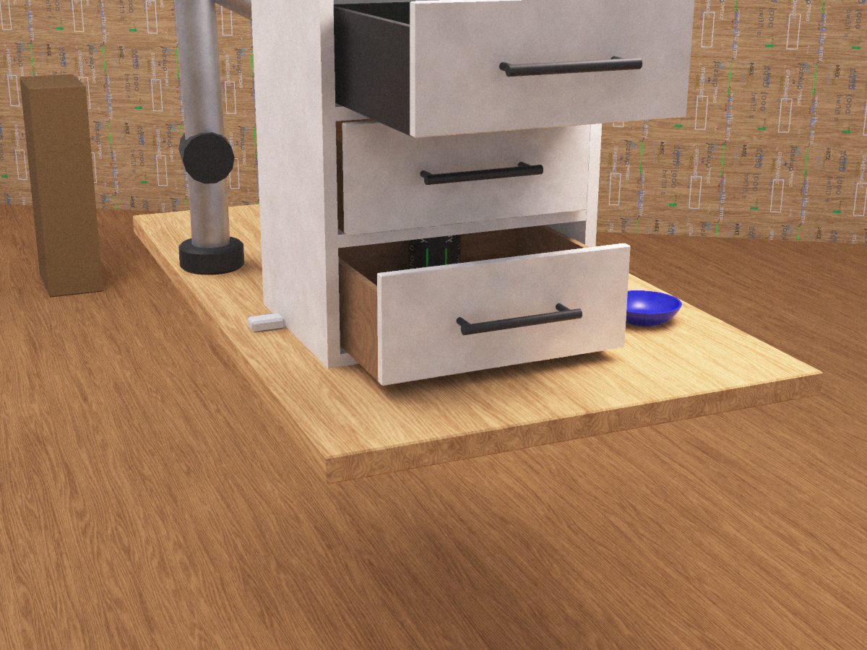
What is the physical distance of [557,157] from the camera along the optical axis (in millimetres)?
1445

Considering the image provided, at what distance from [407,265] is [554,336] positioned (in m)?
0.249

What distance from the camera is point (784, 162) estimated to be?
426.2 cm

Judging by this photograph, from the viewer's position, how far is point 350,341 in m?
1.413

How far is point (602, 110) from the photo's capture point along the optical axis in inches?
48.56

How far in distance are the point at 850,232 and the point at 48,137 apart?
2661mm

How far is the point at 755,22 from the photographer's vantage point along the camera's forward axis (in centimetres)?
412.8

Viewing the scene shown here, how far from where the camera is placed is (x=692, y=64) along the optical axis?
4.203 meters

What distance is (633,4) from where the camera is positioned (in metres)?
1.211

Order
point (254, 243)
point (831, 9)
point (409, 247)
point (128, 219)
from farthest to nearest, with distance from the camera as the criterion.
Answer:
point (128, 219)
point (831, 9)
point (254, 243)
point (409, 247)

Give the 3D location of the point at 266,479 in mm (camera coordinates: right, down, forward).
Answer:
(-345, 318, 2563)

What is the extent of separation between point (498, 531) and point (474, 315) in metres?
1.090

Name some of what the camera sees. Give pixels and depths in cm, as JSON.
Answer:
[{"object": "charger", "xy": [266, 322], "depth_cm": 153.2}]

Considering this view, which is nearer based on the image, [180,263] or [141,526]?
[180,263]

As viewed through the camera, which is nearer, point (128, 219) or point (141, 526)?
point (141, 526)

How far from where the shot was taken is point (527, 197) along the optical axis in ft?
4.742

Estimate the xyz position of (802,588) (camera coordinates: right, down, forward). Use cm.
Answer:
(64.6, 46.1, 217.5)

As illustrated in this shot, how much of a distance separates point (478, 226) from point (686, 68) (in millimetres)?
312
